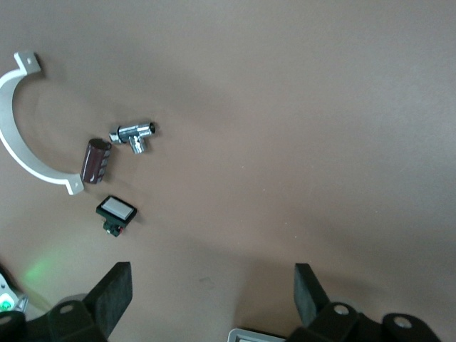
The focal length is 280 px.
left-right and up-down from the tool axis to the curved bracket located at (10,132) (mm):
314 to the left and 101 up
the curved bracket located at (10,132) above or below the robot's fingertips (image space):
above
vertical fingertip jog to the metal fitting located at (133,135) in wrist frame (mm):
95 up
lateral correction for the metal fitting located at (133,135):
left
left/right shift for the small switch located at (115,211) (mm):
159 to the left
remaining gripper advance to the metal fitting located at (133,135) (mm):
199
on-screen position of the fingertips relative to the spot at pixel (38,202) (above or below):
below
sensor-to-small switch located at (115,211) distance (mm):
406
